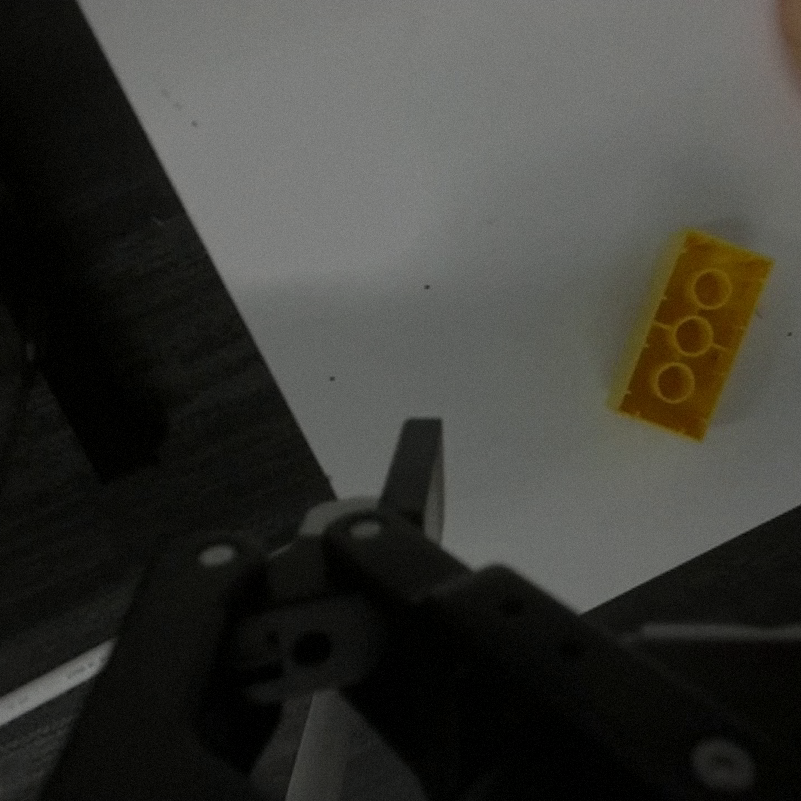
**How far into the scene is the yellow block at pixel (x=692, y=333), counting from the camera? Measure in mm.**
277

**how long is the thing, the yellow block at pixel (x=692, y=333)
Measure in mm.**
65

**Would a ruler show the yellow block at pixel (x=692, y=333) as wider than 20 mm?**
Yes

